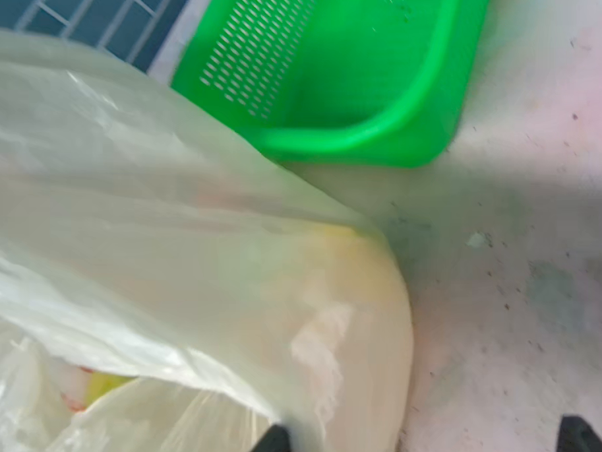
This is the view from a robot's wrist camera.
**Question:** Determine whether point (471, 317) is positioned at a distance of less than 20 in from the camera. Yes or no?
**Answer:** Yes.

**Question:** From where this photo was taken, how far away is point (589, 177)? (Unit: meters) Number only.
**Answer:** 0.249

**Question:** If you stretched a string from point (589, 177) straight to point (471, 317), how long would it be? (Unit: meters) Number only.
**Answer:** 0.114

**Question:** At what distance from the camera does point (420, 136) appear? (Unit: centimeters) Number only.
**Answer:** 28.6

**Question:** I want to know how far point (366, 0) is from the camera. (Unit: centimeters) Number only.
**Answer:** 45.5

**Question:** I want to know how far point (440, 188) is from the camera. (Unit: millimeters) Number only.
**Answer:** 320

